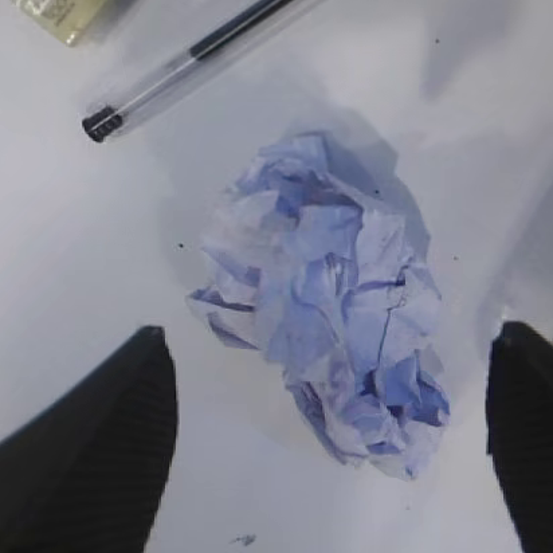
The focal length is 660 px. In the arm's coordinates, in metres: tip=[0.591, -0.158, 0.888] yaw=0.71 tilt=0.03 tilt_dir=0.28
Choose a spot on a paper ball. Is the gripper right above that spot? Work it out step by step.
Paper ball: at (326, 286)
Spot straight below the gripper: (319, 236)
Error right in the picture ~ 0.001 m
Error up in the picture ~ -0.008 m
Picture right, in the arm's axes = (cos(yaw), sin(yaw)) = (cos(0.71), sin(0.71)) = (0.758, 0.652)
Picture up, in the arm's axes = (-sin(yaw), cos(yaw)) = (-0.652, 0.758)
Move = error right * picture right + error up * picture up = 0.001 * (0.758, 0.652) + (-0.008) * (-0.652, 0.758) = (0.006, -0.005) m
Goal = tip + move = (0.591, -0.158) + (0.006, -0.005) = (0.597, -0.163) m
Distance to move = sqrt(0.006**2 + (-0.005)**2) = 0.008 m
Lined up (within 0.02 m)? 0.008 < 0.02, so yes
